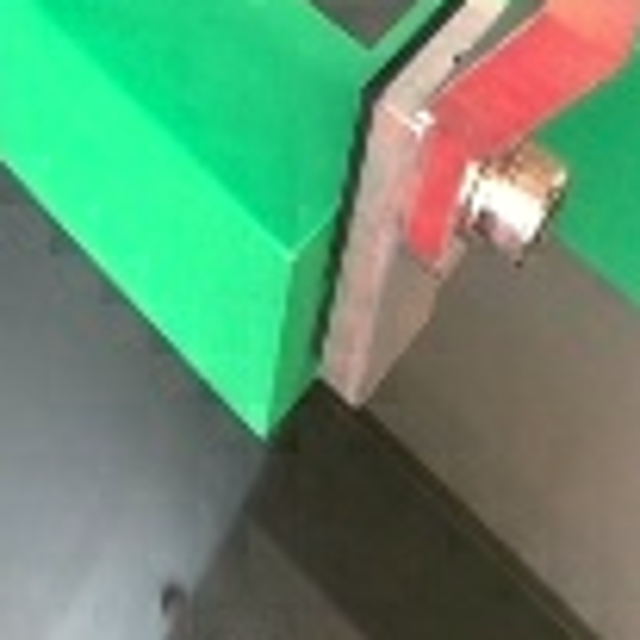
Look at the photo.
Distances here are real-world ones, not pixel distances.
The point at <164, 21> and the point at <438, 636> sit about 15.7cm from each other.
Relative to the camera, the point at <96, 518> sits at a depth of 27.1cm.
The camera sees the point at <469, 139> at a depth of 11.2cm.
